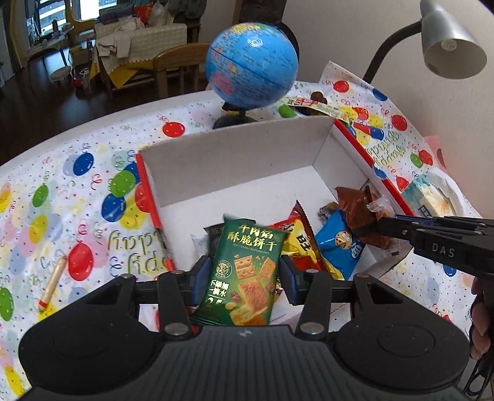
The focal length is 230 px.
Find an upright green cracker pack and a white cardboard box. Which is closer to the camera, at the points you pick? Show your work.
Upright green cracker pack: at (250, 265), depth ≈ 14.9 cm
White cardboard box: at (235, 160), depth ≈ 30.2 cm
Comparison: 14.9 < 30.2
Closer to the camera: upright green cracker pack
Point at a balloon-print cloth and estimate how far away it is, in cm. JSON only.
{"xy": [77, 185], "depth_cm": 30.0}
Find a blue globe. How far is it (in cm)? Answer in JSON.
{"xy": [252, 65], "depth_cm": 25.1}
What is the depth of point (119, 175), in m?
0.322
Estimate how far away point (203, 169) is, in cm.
28.8
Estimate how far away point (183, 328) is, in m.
0.059
